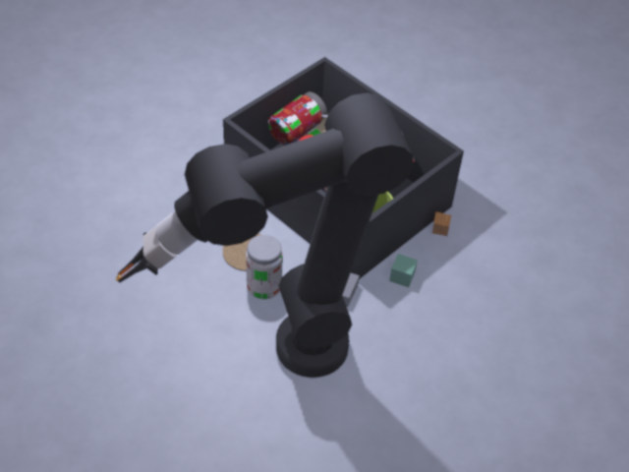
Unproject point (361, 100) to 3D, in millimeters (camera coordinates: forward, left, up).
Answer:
(1515, -71, 204)

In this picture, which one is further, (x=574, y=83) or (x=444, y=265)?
(x=574, y=83)

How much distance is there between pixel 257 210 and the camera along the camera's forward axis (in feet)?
4.91

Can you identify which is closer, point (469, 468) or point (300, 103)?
point (469, 468)

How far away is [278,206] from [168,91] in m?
0.48

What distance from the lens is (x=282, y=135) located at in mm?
2128

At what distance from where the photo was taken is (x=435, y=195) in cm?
206.1

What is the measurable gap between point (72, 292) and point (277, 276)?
1.343 feet

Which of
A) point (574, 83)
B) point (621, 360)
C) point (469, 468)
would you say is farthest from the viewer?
point (574, 83)

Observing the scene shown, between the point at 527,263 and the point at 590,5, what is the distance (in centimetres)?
93.4

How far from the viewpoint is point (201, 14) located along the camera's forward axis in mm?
2565

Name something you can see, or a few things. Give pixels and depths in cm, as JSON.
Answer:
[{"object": "jar", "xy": [297, 118], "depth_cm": 211.7}]

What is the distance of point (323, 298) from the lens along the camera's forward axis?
173.2cm

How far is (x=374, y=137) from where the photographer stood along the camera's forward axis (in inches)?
57.66

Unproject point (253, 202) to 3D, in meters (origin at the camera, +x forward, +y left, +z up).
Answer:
(1.479, 0.091, 0.050)

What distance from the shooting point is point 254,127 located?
2151mm

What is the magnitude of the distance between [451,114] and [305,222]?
52.9cm

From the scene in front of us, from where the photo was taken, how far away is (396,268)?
6.540 feet
